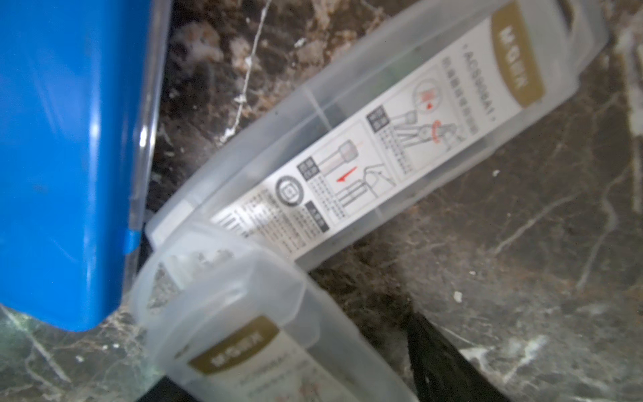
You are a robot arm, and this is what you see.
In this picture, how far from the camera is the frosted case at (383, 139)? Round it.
6 centimetres.
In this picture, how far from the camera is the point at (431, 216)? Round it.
9 centimetres.
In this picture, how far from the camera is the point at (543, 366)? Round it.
10 centimetres.
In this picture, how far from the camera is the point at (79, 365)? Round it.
10 centimetres.
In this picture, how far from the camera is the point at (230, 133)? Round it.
8 centimetres.
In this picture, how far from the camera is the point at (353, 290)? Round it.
9 centimetres.
